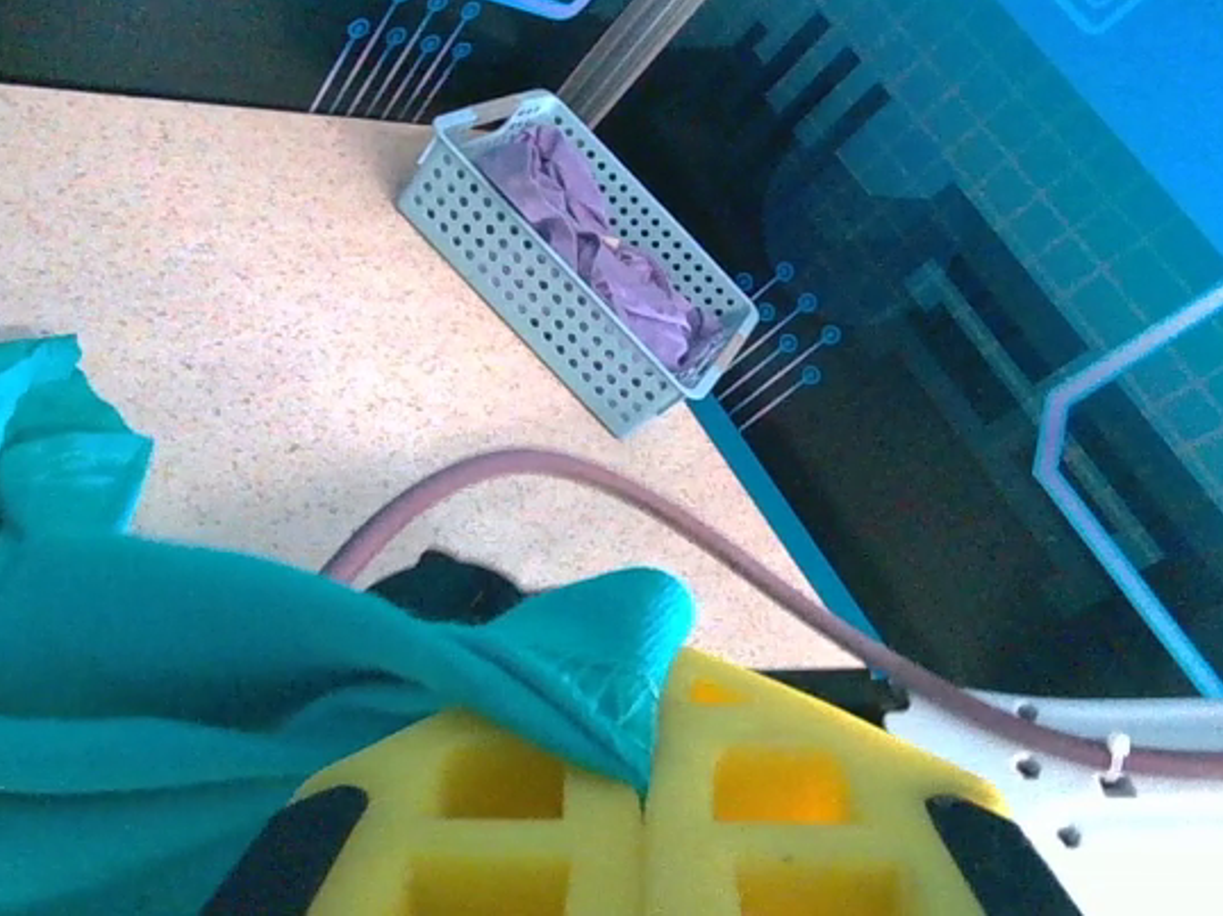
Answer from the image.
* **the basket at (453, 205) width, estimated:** 0.296m
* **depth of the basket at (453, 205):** 0.684m
